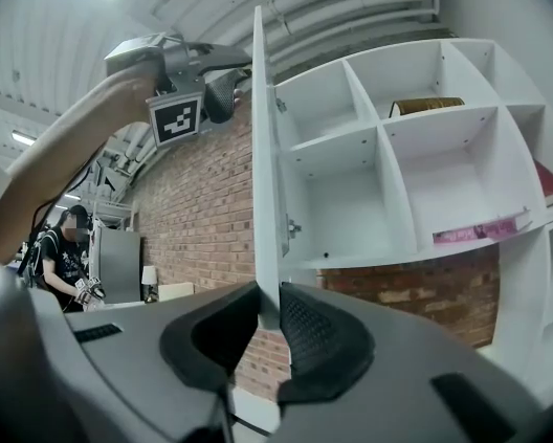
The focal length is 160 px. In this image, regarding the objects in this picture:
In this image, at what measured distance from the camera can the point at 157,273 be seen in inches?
54.98

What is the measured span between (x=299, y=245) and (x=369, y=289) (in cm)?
36.5

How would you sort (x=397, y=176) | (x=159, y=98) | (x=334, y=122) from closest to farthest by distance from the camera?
(x=159, y=98), (x=397, y=176), (x=334, y=122)

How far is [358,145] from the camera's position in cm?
39.4

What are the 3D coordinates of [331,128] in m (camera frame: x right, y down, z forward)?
(0.245, -0.405, 0.607)

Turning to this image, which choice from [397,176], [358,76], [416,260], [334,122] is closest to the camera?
[416,260]

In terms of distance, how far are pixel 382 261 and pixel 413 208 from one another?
0.324 metres

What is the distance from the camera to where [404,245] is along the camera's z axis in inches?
11.18

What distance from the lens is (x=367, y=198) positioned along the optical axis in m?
0.519

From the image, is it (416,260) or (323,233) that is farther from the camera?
(323,233)

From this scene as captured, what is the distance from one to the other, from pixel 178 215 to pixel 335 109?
1404 millimetres

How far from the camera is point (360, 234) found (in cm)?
52.2

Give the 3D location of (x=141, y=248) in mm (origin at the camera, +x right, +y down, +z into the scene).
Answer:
(-1780, 401, 1724)

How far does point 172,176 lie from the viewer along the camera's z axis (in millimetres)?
1450

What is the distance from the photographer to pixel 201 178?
1151 mm

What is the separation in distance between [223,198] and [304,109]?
70.4cm

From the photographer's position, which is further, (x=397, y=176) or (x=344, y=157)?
(x=344, y=157)

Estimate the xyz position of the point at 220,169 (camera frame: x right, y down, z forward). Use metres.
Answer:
(-0.399, -0.369, 1.046)

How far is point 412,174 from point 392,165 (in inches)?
11.19

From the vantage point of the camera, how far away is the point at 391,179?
32.0cm

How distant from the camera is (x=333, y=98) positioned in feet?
1.754

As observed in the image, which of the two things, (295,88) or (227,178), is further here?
(227,178)

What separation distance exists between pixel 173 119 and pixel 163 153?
7.537ft
